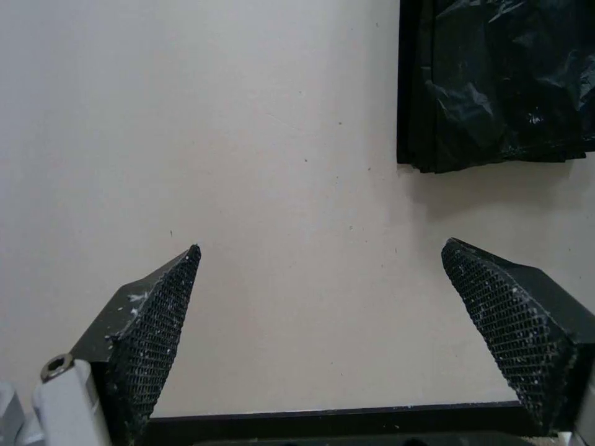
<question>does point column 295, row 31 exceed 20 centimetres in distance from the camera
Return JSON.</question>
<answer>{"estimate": true}</answer>
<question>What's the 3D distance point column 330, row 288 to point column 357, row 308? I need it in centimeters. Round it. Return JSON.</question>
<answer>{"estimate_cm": 6}</answer>
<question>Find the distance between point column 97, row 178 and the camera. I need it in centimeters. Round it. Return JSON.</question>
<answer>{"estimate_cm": 55}</answer>
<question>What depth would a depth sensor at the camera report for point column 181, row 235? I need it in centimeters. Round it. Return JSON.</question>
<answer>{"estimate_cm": 56}</answer>
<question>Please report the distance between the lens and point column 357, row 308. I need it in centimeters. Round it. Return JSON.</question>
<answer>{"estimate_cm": 55}</answer>
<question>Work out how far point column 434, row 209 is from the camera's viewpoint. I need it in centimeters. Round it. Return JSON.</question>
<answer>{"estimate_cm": 51}</answer>
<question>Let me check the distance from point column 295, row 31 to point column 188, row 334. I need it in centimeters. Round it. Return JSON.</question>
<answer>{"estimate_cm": 46}</answer>
